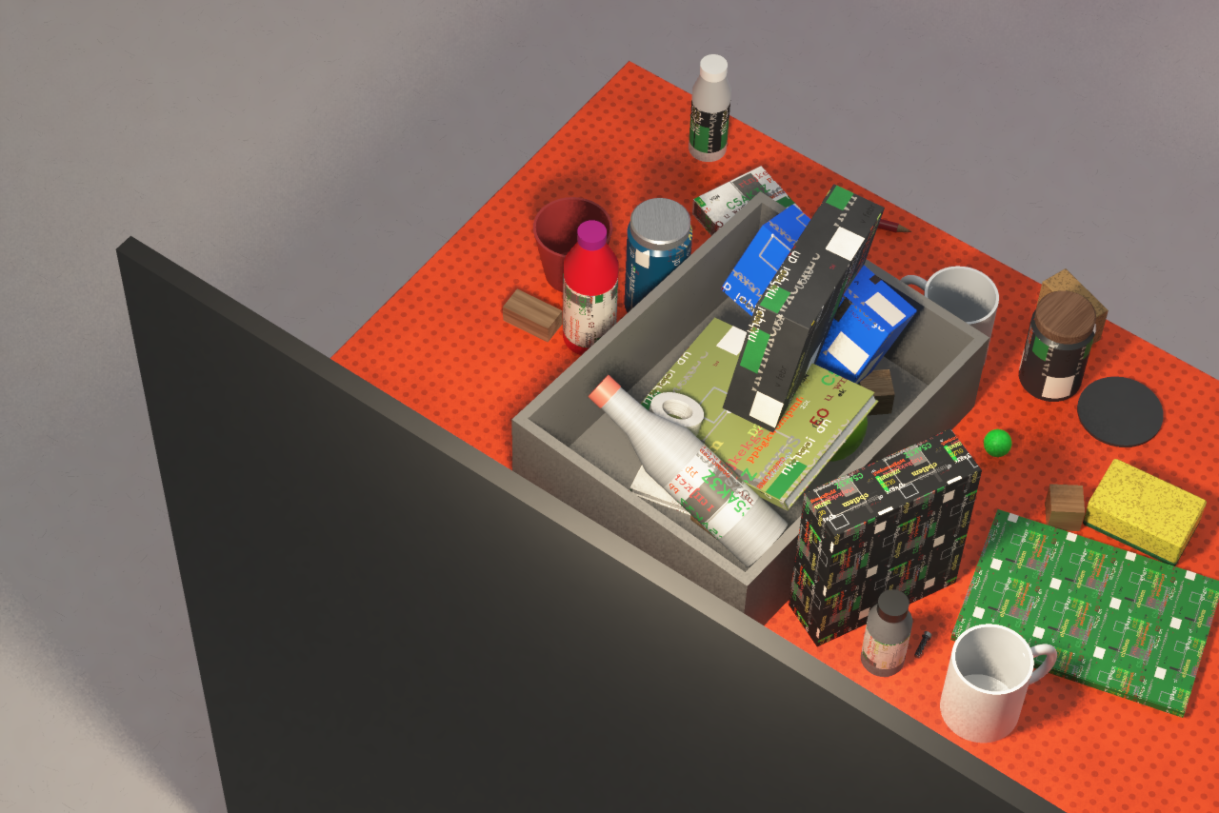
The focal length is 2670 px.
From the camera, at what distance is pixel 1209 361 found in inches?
152.41

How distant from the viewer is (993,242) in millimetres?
3996

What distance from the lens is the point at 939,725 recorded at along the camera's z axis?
2604mm

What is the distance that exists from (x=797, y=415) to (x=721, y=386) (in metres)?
0.099

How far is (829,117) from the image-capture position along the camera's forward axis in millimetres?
4138

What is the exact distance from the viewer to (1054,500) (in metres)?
2.725

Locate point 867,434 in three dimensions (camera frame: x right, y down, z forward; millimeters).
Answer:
(271, 30, 2807)

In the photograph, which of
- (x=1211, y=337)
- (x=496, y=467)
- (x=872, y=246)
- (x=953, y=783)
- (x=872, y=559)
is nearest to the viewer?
(x=953, y=783)

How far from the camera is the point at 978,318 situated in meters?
2.865

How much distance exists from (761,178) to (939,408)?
0.395 metres

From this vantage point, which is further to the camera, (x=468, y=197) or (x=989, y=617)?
(x=468, y=197)

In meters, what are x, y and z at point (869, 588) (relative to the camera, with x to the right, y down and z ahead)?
(0.255, 0.179, 2.614)

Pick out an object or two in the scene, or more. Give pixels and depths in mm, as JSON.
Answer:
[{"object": "bottle", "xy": [709, 110], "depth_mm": 2964}, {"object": "coaster", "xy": [1120, 411], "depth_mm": 2831}]

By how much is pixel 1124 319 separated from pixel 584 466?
59.54 inches

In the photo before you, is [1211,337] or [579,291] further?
[1211,337]

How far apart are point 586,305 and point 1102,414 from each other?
55.9cm

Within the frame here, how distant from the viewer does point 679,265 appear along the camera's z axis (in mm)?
2808

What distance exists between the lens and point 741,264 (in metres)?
2.750
